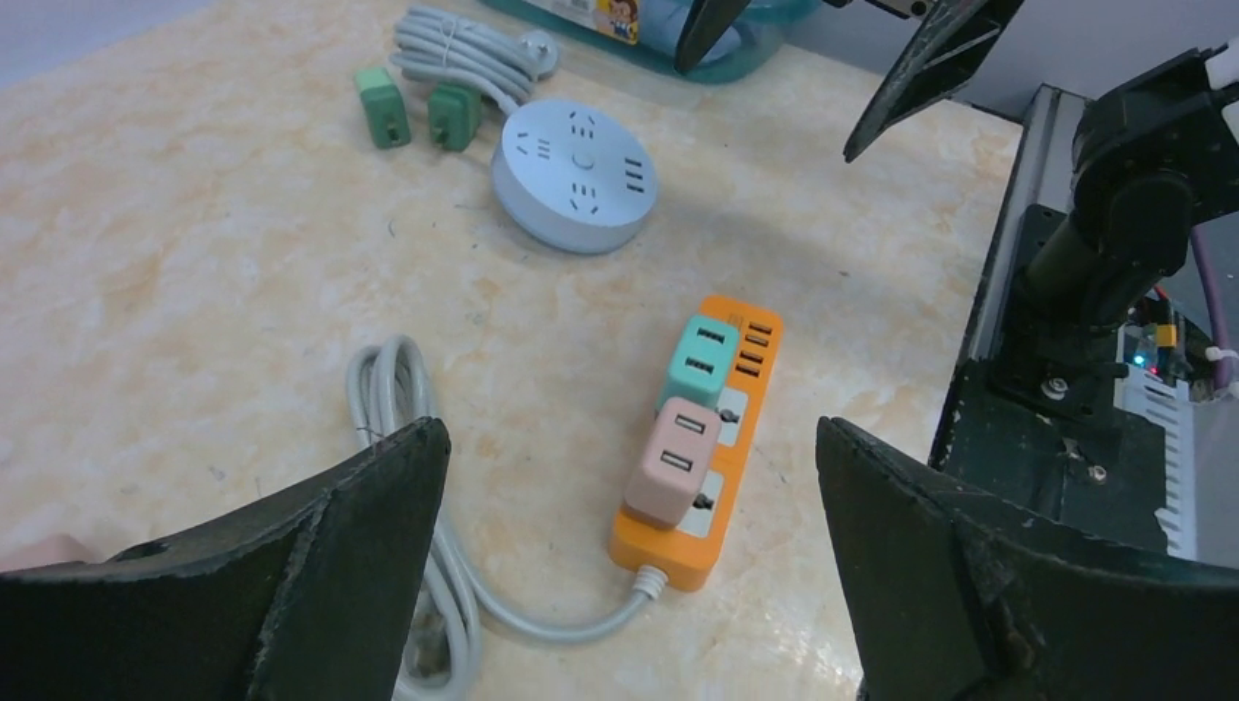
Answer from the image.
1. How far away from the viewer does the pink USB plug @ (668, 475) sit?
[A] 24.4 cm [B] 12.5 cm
A
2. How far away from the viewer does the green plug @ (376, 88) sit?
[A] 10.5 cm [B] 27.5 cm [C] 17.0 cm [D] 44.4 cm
D
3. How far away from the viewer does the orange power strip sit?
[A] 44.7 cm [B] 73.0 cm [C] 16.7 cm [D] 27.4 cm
D
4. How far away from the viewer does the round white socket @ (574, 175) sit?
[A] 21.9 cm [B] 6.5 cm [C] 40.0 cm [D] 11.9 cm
C
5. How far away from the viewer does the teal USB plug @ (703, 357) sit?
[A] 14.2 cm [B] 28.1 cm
B
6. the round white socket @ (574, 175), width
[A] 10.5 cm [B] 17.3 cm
A
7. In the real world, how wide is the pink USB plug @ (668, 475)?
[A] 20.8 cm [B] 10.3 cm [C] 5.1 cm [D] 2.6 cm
D
